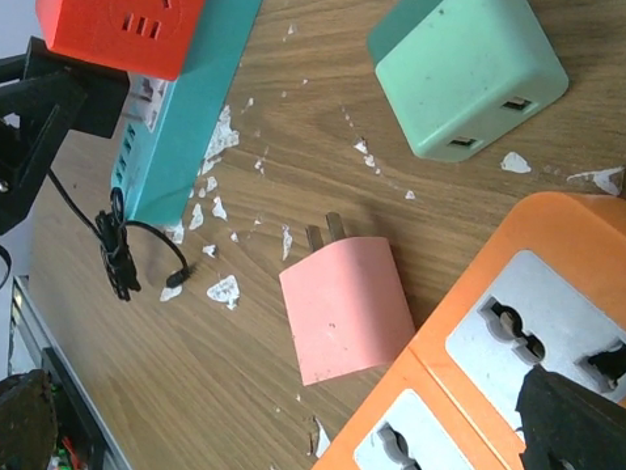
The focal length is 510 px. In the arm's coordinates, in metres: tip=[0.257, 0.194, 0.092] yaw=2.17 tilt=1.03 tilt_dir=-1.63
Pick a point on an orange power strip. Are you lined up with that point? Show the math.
Orange power strip: at (491, 343)
Going straight down, the gripper lands at: (452, 369)
Gap right in the image ≈ 0.011 m
Gap up in the image ≈ 0.007 m
Image right, in the arm's axes = (cos(yaw), sin(yaw)) = (cos(2.17), sin(2.17)) = (-0.564, 0.826)
Image up, in the arm's axes = (-sin(yaw), cos(yaw)) = (-0.826, -0.564)
Move = gap right * image right + gap up * image up = 0.011 * (-0.564, 0.826) + 0.007 * (-0.826, -0.564) = (-0.012, 0.005) m
New position = tip + move = (0.257, 0.194) + (-0.012, 0.005) = (0.245, 0.199) m
Length of the move = sqrt((-0.012)^2 + 0.005^2) = 0.013 m
Lined up (within 0.02 m)? 0.013 < 0.02, so yes
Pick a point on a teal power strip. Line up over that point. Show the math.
Teal power strip: at (184, 106)
Going straight down, the gripper lands at: (452, 369)
Gap right in the image ≈ -0.162 m
Gap up in the image ≈ 0.113 m
Image right, in the arm's axes = (cos(yaw), sin(yaw)) = (cos(2.17), sin(2.17)) = (-0.564, 0.826)
Image up, in the arm's axes = (-sin(yaw), cos(yaw)) = (-0.826, -0.564)
Move = gap right * image right + gap up * image up = -0.162 * (-0.564, 0.826) + 0.113 * (-0.826, -0.564) = (-0.002, -0.198) m
New position = tip + move = (0.257, 0.194) + (-0.002, -0.198) = (0.255, -0.004) m
Length of the move = sqrt((-0.002)^2 + (-0.198)^2) = 0.198 m
Lined up before moving (within 0.02 m)? 0.198 >= 0.02, so no
